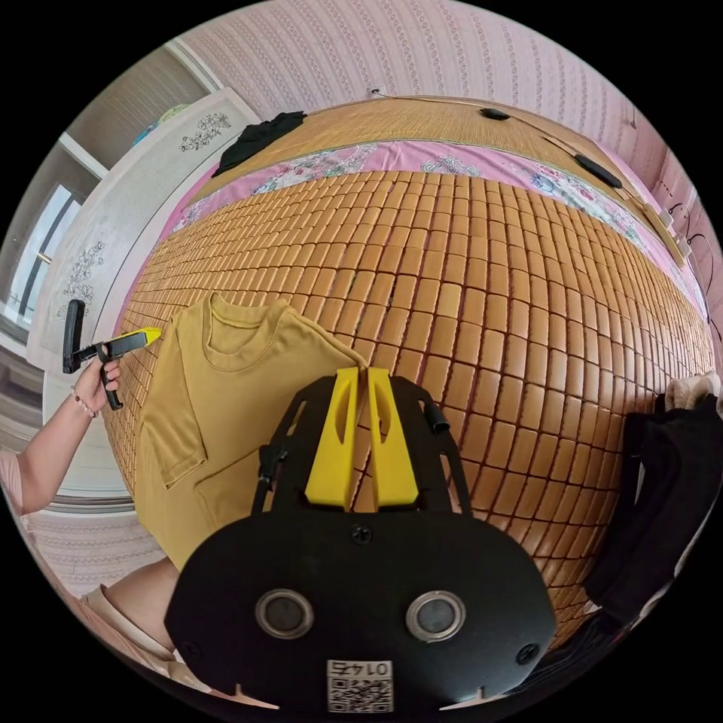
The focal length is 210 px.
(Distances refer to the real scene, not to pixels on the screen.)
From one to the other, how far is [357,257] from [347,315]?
85mm

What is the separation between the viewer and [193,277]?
0.37 metres

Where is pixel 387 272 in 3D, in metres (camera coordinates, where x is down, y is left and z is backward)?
(-0.118, -0.028, -0.233)

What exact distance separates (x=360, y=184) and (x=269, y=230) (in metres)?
0.19

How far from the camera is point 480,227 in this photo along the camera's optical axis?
0.709ft

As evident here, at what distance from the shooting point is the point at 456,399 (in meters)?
0.18

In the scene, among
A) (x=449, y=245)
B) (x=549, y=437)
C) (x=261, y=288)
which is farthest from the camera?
(x=261, y=288)

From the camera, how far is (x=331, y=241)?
0.886 feet

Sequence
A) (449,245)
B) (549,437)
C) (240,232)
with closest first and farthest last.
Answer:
(549,437) → (449,245) → (240,232)

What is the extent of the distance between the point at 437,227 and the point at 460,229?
3.1cm

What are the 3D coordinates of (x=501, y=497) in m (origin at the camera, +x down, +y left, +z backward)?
(0.116, -0.129, -0.151)

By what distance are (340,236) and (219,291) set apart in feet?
0.80

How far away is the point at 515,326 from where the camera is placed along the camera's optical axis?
182 mm

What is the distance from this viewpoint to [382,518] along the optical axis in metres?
0.05

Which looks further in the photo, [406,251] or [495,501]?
[406,251]

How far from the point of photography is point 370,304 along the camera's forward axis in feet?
0.76

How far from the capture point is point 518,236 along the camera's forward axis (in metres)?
0.20

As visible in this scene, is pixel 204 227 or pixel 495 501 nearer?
pixel 495 501

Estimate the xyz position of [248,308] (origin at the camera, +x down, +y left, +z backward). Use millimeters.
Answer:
(-91, 163, -269)

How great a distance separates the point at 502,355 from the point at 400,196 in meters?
0.28

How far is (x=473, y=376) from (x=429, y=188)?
305 millimetres

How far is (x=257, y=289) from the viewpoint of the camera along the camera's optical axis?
0.29 meters

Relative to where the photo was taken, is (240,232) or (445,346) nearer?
(445,346)
